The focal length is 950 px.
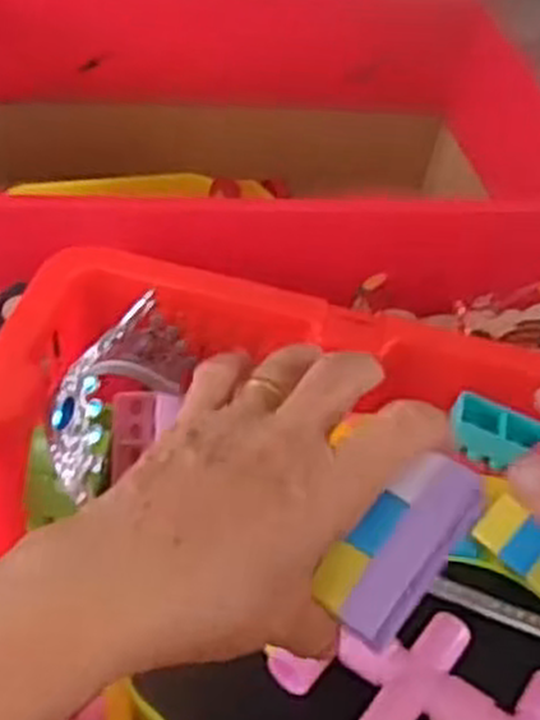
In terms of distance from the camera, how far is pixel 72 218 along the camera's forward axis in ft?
1.667

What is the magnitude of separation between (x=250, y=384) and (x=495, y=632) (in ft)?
0.455

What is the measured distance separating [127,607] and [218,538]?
0.116 feet

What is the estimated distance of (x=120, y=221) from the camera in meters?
0.518

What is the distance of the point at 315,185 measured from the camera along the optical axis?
0.838 metres

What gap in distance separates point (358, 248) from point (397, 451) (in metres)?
0.225

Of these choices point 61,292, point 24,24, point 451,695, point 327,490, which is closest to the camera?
point 327,490

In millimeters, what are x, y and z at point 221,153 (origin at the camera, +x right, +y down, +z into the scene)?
(-42, -180, 814)

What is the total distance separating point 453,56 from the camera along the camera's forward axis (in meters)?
0.672

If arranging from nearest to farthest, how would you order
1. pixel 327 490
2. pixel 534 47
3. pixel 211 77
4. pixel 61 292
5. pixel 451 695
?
pixel 327 490
pixel 451 695
pixel 61 292
pixel 211 77
pixel 534 47

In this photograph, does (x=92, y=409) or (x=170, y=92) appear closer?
(x=92, y=409)

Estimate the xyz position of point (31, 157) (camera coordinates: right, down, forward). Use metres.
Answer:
(-0.199, -0.168, 0.767)

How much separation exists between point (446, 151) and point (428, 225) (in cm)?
29.7

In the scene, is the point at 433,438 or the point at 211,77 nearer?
the point at 433,438

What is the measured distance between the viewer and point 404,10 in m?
0.676

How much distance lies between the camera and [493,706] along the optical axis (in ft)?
1.202

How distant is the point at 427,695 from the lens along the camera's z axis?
14.62 inches

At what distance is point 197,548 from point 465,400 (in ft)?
0.756

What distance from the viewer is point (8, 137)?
0.754 metres

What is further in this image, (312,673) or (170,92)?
(170,92)

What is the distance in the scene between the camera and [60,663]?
26.4cm

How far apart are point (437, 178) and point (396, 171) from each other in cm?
3.5

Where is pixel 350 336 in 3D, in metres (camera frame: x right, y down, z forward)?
(0.040, -0.012, 0.477)
